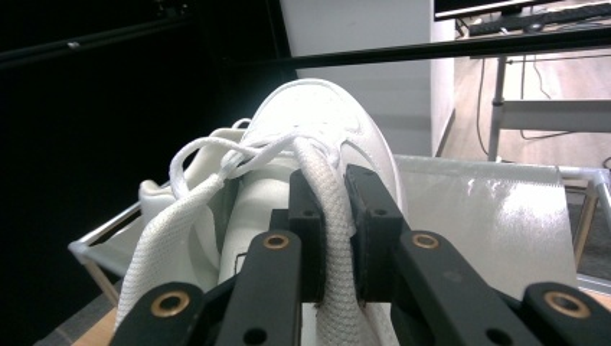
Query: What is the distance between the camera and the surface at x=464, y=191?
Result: 0.304 m
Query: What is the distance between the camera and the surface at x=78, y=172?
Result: 0.992 m
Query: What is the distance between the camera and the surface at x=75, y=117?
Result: 0.968 m
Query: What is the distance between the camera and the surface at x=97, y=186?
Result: 1.043 m
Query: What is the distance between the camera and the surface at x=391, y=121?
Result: 1.706 m
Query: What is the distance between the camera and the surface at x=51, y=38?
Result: 0.909 m
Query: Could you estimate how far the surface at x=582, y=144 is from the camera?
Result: 1.696 m
